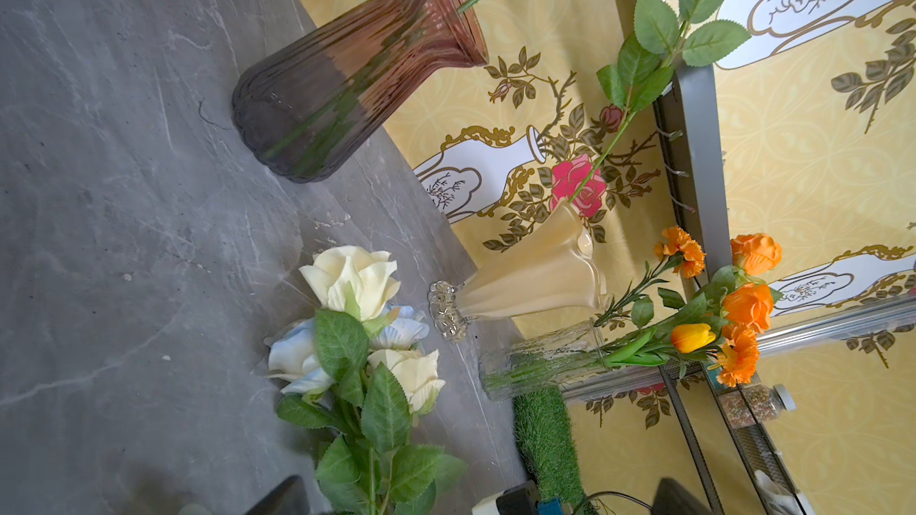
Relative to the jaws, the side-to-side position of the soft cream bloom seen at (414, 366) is 2.0 in left.
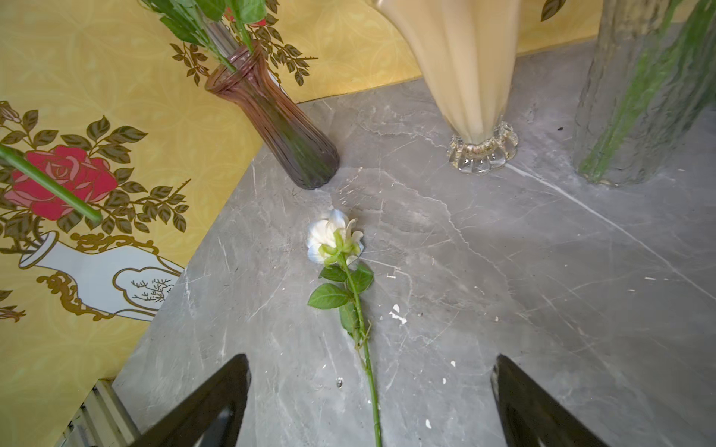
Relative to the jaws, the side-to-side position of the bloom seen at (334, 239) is 1.8 in left.
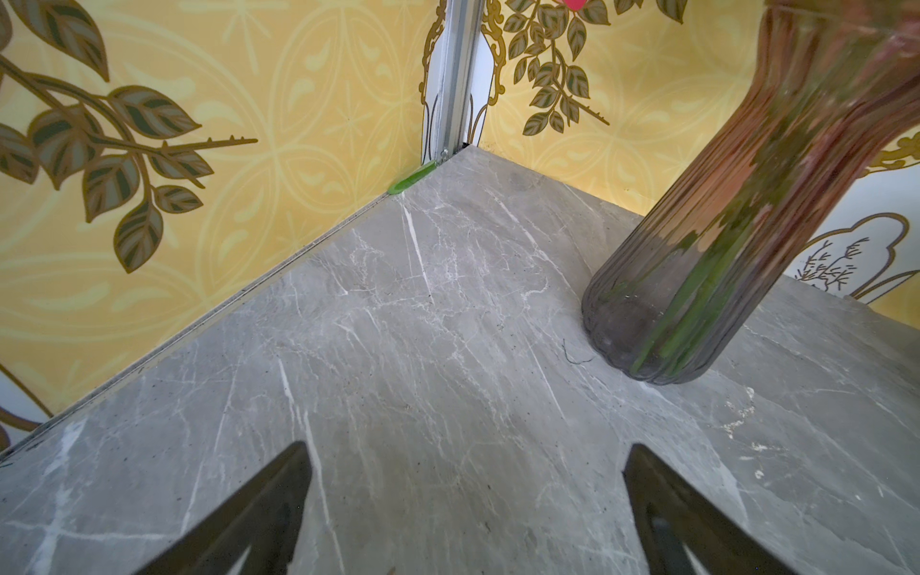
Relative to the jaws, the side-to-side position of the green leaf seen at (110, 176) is 7.9 in left.
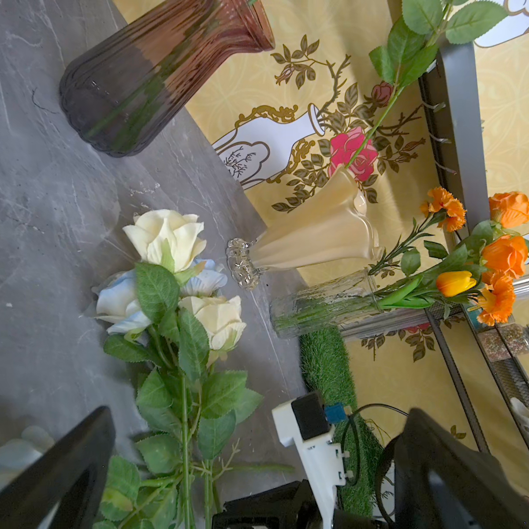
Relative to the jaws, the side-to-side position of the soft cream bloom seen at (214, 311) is 1.5 in left.
